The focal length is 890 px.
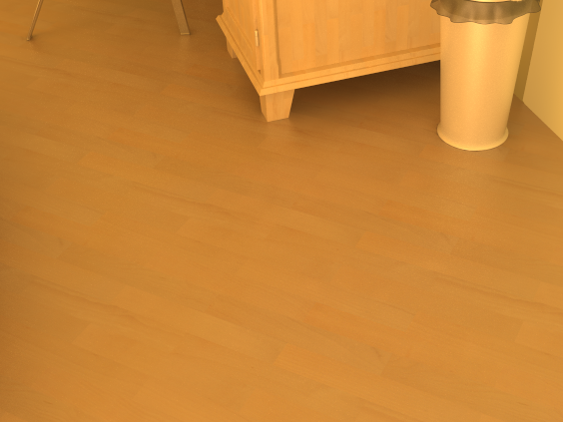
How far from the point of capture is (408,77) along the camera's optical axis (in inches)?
102

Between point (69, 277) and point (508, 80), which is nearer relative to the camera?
point (69, 277)

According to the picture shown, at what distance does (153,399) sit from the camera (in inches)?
66.0

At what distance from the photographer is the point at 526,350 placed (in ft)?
5.68

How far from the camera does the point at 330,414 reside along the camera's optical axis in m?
1.63

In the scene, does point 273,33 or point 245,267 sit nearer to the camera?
point 245,267

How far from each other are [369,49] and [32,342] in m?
1.20

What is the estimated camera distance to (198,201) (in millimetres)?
2160

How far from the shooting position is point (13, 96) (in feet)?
8.56

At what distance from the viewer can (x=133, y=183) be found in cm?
223

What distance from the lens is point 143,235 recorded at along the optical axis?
2.07 metres

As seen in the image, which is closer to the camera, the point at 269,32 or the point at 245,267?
the point at 245,267

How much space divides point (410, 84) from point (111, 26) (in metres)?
1.05

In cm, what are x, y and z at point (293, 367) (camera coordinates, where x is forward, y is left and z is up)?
(172, -2, -31)

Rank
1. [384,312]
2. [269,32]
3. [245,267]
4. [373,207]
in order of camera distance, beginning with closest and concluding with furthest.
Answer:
1. [384,312]
2. [245,267]
3. [373,207]
4. [269,32]

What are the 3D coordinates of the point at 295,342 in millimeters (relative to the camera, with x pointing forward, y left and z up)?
(1776, -29, -264)

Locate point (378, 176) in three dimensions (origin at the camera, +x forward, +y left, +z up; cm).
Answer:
(221, -24, 9)

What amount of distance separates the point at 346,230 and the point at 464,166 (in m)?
0.39

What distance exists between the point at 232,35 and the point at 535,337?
1.31 meters

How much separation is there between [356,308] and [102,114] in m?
1.05

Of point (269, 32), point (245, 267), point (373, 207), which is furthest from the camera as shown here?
point (269, 32)

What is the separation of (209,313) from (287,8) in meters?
0.86

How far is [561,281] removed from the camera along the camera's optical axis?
74.0 inches
